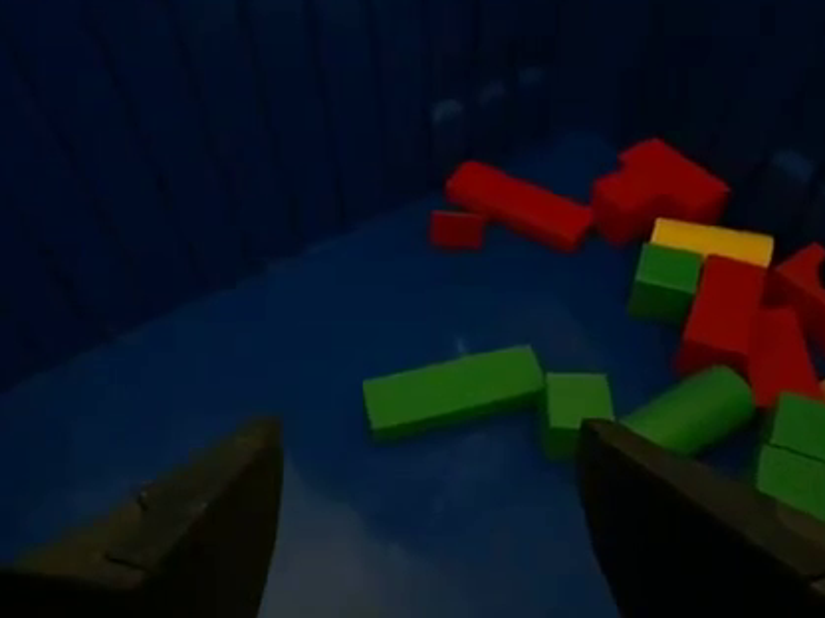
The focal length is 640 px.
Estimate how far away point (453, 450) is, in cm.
31.6
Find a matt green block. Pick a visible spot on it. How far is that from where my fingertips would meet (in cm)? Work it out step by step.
Where the fingertips would meet: at (431, 440), depth ≈ 10.9 cm
Matt green block: at (669, 268), depth ≈ 33.9 cm
Ahead = object depth - fingertip depth = 33.9 - 10.9 = 23.0 cm
Right of the fingertips ≈ 14.8 cm
Down from the fingertips ≈ -5.2 cm
Straight-line distance = √(ahead² + right² + down²) = √(23.0² + 14.8² + (-5.2)²) = 27.8 cm
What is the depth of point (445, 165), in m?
0.415
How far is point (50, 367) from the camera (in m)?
0.361
